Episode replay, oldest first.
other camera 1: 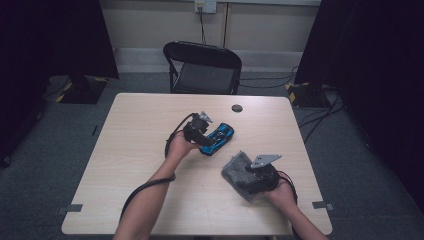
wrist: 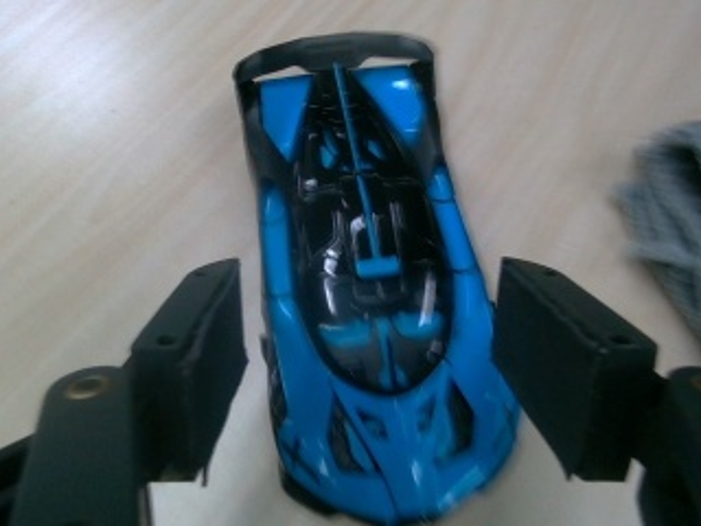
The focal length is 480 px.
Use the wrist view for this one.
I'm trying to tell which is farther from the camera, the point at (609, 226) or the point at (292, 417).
The point at (609, 226) is further away.
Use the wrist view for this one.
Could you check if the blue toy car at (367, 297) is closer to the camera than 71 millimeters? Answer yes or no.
No
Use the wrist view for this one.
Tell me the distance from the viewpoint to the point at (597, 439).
Maybe 74 millimeters.
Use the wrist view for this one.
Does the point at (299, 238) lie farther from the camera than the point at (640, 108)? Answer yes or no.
No
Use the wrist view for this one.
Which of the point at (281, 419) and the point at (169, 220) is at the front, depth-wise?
The point at (281, 419) is closer.
